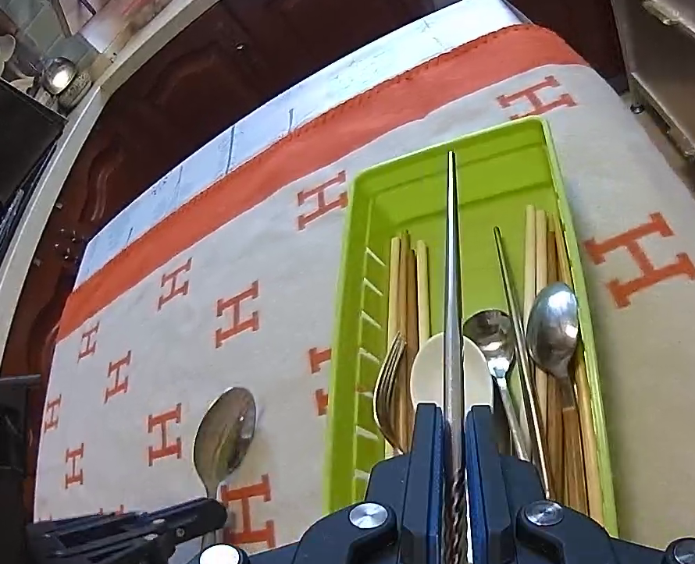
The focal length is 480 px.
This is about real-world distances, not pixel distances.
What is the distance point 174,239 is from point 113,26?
1040 mm

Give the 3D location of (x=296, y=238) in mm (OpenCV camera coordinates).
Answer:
(-39, -33, 363)

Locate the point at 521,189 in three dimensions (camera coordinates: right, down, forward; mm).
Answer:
(100, -55, 263)

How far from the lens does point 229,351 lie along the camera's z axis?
34.4 centimetres

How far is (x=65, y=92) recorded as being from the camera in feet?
3.364

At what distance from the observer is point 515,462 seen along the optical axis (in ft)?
0.298

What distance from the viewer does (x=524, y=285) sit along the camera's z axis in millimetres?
233

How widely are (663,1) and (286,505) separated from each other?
85.8 centimetres

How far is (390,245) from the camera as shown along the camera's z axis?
0.290 meters

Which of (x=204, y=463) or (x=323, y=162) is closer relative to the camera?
(x=204, y=463)

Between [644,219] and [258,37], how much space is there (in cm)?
92.8

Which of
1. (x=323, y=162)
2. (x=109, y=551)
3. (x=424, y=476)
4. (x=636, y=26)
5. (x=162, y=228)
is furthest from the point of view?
(x=636, y=26)

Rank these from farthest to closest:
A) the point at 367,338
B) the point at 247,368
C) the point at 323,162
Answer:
the point at 323,162 → the point at 247,368 → the point at 367,338

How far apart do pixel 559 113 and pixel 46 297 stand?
2.553 ft

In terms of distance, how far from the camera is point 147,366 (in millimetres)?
403

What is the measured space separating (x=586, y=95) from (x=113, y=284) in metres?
0.528

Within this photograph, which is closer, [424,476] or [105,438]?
[424,476]

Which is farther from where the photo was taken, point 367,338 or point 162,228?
point 162,228

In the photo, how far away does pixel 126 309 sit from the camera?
48.0cm

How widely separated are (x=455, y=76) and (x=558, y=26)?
0.782m

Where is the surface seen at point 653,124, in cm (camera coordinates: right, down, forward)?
(70.2, -39.1, 92.3)

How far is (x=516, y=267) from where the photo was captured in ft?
0.792

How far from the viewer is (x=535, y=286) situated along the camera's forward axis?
22.5cm
